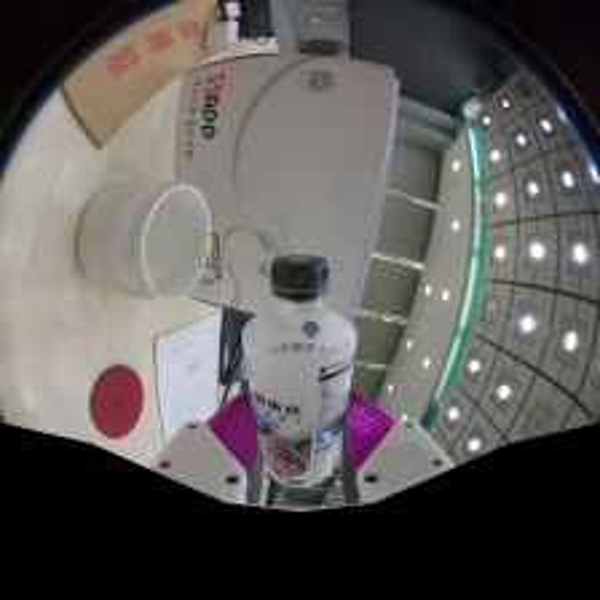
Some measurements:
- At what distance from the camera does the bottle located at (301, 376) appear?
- The camera is 0.089 metres from the bottle located at (301, 376).
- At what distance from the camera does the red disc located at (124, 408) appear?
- The camera is 0.178 metres from the red disc located at (124, 408).
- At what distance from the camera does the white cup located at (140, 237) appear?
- The camera is 0.100 metres from the white cup located at (140, 237).
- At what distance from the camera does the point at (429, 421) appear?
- The camera is 3.005 metres from the point at (429, 421).
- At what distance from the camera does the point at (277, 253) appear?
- The camera is 0.238 metres from the point at (277, 253).
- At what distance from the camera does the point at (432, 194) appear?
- The camera is 4.122 metres from the point at (432, 194).
